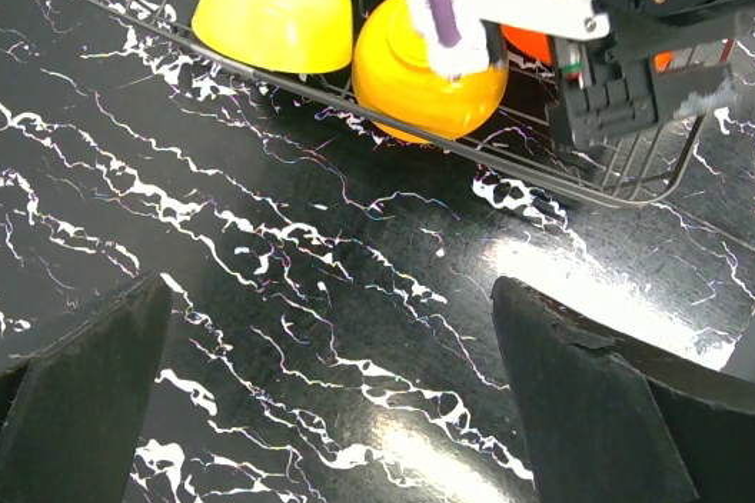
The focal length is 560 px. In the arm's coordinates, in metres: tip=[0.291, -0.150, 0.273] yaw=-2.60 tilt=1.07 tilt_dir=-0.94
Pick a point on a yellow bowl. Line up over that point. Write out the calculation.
Yellow bowl: at (272, 10)
Going straight down, the gripper lands at: (396, 312)
Error right in the picture ~ -0.066 m
Error up in the picture ~ 0.179 m
Picture right, in the arm's axes = (cos(yaw), sin(yaw)) = (cos(-2.60), sin(-2.60)) = (-0.857, -0.516)
Picture up, in the arm's axes = (-sin(yaw), cos(yaw)) = (0.516, -0.857)
Move = error right * picture right + error up * picture up = -0.066 * (-0.857, -0.516) + 0.179 * (0.516, -0.857) = (0.149, -0.119) m
Target = tip + move = (0.291, -0.150) + (0.149, -0.119) = (0.440, -0.269) m
Distance to move = sqrt(0.149**2 + (-0.119)**2) = 0.191 m
Lined up before the move (within 0.02 m)? 0.191 >= 0.02, so no
